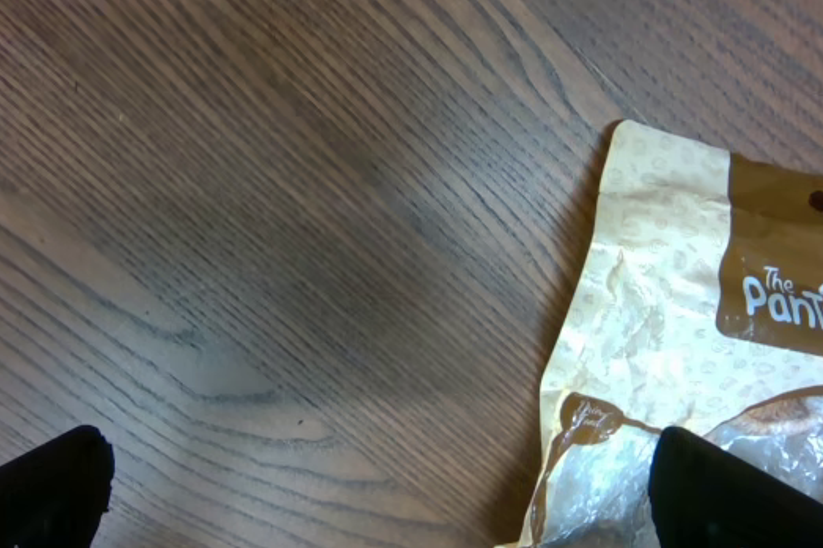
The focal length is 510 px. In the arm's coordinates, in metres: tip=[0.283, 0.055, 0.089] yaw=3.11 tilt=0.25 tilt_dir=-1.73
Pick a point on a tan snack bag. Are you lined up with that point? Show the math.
Tan snack bag: at (715, 344)
Where the gripper would land: (363, 308)
Offset right in the picture ≈ 0.138 m
Offset up in the picture ≈ -0.014 m
Picture right, in the arm's axes = (cos(yaw), sin(yaw)) = (cos(3.11), sin(3.11)) = (-1.000, 0.032)
Picture up, in the arm's axes = (-sin(yaw), cos(yaw)) = (-0.032, -1.000)
Move = offset right × picture right + offset up × picture up = 0.138 × (-1.000, 0.032) + (-0.014) × (-0.032, -1.000) = (-0.138, 0.018) m
Target = tip + move = (0.283, 0.055) + (-0.138, 0.018) = (0.145, 0.073) m
Distance to move = √((-0.138)² + 0.018²) = 0.139 m
Lined up (within 0.02 m)? 0.139 ≥ 0.02, so no
